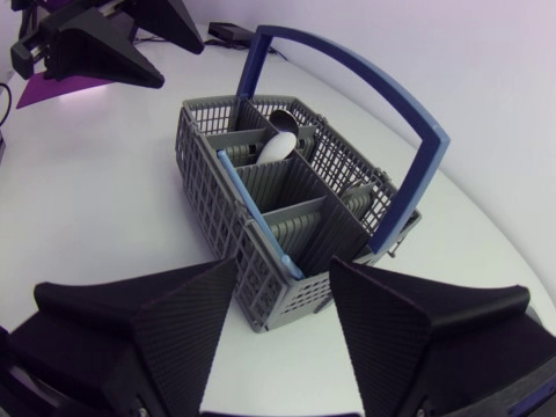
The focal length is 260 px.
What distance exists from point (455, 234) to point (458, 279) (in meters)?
0.11

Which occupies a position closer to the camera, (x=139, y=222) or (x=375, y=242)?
(x=375, y=242)

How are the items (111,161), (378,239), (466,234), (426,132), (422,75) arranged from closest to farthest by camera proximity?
(426,132) < (378,239) < (111,161) < (466,234) < (422,75)

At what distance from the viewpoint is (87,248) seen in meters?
0.23

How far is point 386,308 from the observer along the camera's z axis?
0.07m

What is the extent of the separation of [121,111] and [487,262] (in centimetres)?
75.1

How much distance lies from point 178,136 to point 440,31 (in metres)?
0.64

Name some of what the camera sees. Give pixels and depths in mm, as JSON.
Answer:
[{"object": "blue utensil", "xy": [260, 221], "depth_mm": 164}]

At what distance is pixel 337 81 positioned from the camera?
29.77 inches

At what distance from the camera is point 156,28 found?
163 mm

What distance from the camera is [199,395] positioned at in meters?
0.08

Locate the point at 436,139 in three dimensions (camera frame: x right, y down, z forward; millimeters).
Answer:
(81, -35, 115)

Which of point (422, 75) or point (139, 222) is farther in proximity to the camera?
point (422, 75)

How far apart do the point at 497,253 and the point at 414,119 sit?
19.86 inches

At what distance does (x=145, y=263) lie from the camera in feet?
0.80

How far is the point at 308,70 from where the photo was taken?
826 millimetres

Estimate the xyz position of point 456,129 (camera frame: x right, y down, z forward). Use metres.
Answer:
(0.440, -0.191, 0.518)

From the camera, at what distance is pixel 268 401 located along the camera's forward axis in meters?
0.18
